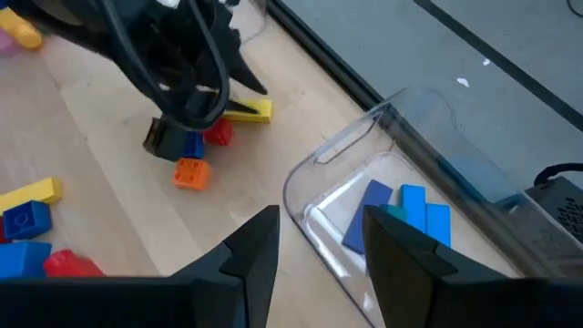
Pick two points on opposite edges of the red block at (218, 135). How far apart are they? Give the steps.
Actual span ≈ 3.4 cm
Edges: (210, 143), (231, 125)
Span in the image = √((231 − 210)² + (143 − 125)²) = 28 px
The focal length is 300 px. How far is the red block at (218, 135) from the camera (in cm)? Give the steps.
Distance from the camera = focal length × actual span ÷ span in the image = 300 × 3.4 ÷ 28 = 36.4 cm
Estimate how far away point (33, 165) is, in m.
0.36
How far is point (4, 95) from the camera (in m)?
0.40
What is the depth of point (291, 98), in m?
0.38
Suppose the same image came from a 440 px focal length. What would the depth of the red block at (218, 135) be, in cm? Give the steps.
Distance from the camera = focal length × actual span ÷ span in the image = 440 × 3.4 ÷ 28 = 53.4 cm
